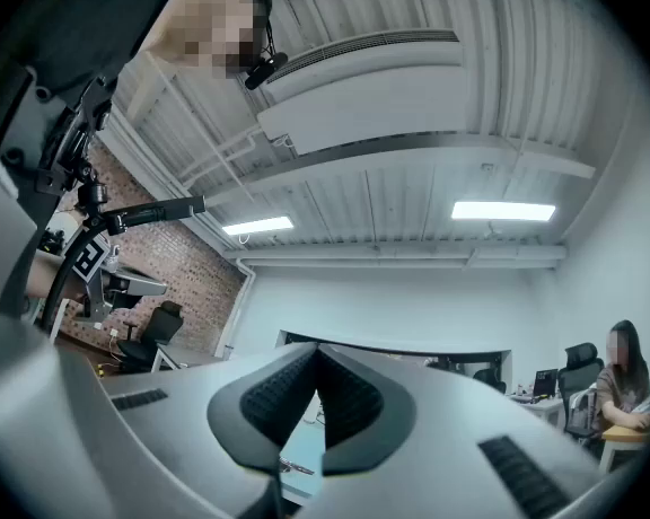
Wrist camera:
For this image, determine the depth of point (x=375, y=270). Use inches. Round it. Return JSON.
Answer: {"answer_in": 104}
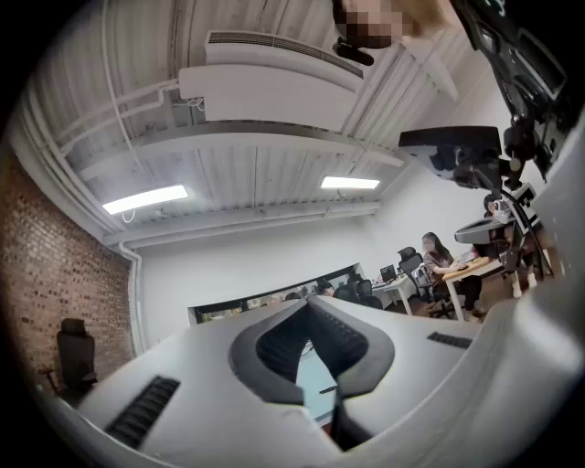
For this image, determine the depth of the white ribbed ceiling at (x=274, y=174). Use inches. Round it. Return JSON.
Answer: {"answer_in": 77}
